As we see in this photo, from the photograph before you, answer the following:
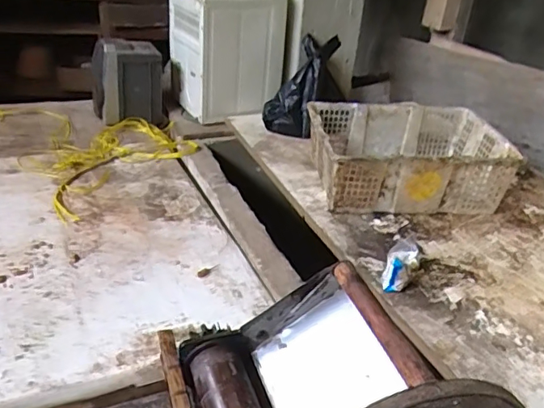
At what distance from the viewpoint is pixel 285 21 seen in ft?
5.549

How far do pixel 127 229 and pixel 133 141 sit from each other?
1.670 feet

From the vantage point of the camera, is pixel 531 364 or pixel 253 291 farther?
pixel 253 291

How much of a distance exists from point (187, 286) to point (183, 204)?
0.331 metres

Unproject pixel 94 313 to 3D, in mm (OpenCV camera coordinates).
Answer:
(-333, 206, 953)

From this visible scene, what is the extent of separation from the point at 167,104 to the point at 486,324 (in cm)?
146.6

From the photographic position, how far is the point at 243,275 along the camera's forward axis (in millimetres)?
1077

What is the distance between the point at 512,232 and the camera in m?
1.272

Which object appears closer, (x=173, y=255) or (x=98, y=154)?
(x=173, y=255)

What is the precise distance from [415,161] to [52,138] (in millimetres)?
1079

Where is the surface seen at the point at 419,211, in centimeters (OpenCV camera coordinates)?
(36.6, 1.8, 130.5)

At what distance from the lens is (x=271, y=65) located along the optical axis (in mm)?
1738

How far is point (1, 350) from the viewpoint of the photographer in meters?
0.856

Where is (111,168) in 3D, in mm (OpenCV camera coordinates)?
(-459, -101, 1452)

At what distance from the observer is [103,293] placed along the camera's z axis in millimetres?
1003

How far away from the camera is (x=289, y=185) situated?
4.532ft

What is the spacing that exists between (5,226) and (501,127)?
57.43 inches

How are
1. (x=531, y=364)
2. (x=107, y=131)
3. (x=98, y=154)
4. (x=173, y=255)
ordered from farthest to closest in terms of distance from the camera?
(x=107, y=131), (x=98, y=154), (x=173, y=255), (x=531, y=364)

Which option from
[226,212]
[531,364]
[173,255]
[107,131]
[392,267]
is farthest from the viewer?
[107,131]

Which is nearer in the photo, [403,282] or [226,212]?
[403,282]

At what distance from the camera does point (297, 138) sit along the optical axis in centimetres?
160.8

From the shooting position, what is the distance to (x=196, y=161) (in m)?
1.526

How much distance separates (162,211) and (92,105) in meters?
0.683
